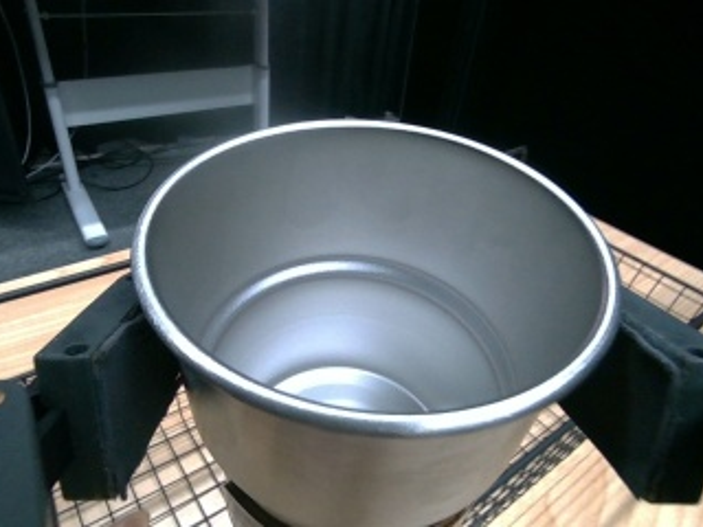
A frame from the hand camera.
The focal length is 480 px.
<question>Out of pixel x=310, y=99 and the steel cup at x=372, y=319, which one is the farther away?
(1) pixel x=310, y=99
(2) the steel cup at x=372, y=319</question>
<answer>1</answer>
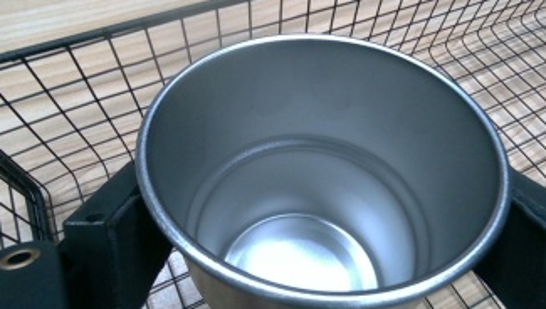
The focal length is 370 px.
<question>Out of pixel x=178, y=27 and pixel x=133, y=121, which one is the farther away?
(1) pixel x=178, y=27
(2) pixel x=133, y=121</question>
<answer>1</answer>
